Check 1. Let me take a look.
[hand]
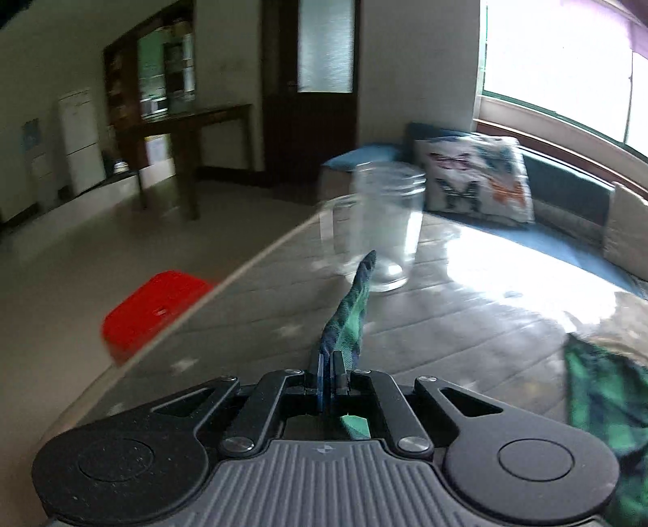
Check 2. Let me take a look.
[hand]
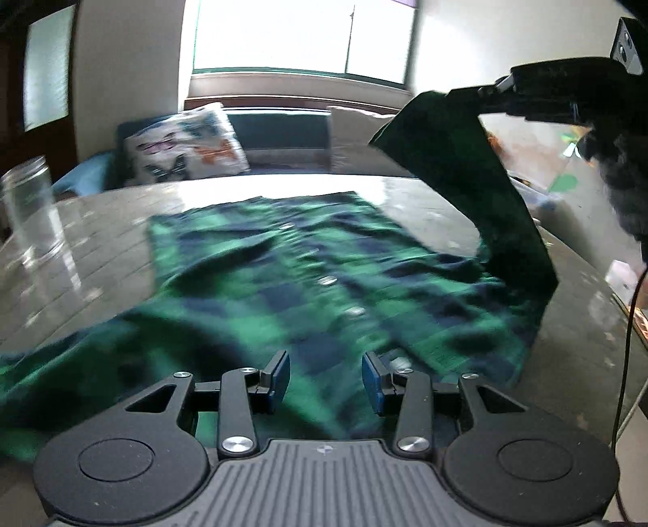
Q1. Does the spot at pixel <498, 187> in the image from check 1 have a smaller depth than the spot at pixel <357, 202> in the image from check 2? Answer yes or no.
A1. no

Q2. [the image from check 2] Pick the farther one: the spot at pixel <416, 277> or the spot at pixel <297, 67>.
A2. the spot at pixel <297, 67>

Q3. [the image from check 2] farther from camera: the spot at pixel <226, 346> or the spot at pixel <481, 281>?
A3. the spot at pixel <481, 281>

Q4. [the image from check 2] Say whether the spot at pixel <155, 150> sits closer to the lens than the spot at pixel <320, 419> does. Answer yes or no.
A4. no

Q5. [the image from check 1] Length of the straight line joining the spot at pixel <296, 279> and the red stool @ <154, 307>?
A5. 17.6 inches

